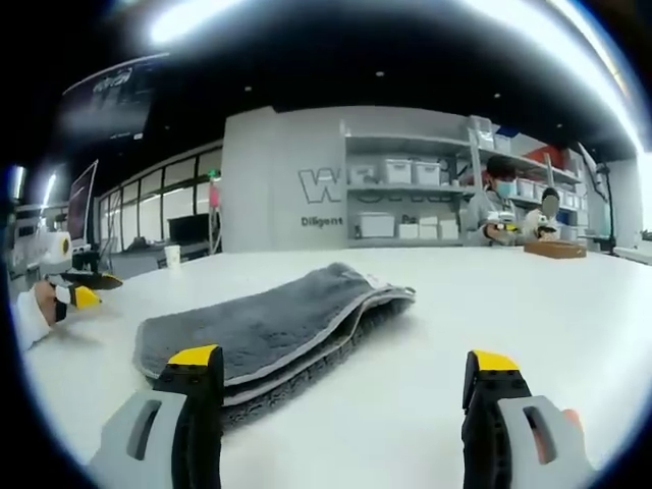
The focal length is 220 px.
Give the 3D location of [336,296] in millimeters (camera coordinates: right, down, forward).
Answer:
(-2, 47, 234)

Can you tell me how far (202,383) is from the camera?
0.065 meters

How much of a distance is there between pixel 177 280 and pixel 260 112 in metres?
2.969

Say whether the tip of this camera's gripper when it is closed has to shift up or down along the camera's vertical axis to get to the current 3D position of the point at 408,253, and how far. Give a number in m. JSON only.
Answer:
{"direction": "up", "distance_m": 0.059}

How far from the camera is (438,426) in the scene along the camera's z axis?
0.309 feet

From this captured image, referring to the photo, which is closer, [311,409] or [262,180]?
[311,409]

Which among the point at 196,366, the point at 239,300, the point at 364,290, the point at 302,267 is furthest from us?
the point at 302,267

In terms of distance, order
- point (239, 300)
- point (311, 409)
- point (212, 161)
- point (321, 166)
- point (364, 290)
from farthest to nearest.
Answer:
1. point (212, 161)
2. point (321, 166)
3. point (239, 300)
4. point (364, 290)
5. point (311, 409)

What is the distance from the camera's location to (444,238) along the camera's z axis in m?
2.355

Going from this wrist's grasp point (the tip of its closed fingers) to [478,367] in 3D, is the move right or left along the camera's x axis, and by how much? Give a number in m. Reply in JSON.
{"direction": "right", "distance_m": 0.053}

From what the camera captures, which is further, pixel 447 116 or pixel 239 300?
pixel 447 116

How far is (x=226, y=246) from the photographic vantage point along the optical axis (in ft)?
8.880

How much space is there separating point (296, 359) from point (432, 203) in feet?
9.693

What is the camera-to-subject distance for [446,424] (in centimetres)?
9.4

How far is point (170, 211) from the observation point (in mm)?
3317

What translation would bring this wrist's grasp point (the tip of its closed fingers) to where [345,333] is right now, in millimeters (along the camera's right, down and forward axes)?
(-4, 21, 69)

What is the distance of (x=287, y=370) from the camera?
0.145 m

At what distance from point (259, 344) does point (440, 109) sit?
362.4 cm

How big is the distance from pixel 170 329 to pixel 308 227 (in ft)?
8.758

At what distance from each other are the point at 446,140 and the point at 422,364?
255.4cm

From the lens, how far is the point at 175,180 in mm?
3227

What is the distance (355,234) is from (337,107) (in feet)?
6.182

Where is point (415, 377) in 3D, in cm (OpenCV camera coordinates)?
(6.5, 10.4, 15.2)

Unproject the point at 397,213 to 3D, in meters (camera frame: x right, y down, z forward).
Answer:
(0.781, -0.535, 2.728)

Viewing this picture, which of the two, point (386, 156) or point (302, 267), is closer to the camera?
point (302, 267)

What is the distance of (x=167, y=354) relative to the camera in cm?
14.0

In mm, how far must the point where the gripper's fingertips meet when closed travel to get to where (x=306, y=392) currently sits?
66
